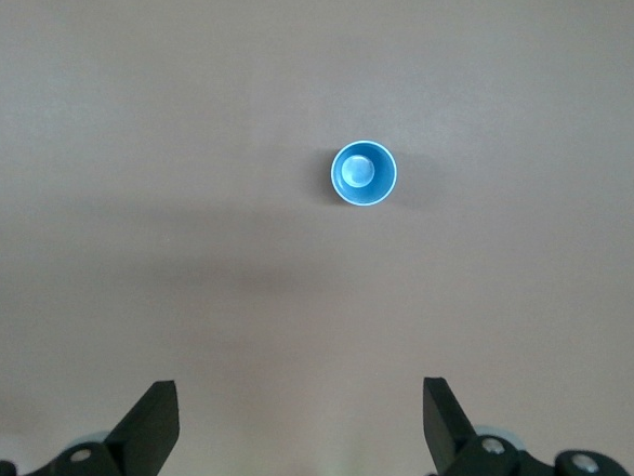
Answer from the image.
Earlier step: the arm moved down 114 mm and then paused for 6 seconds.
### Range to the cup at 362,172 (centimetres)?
roughly 59.7 cm

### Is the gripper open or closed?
It is open.

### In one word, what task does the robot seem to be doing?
Grasping

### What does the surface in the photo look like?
It is a plain, smooth, greyish-beige surface with soft shadows and faint reflections.

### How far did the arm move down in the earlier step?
114 mm

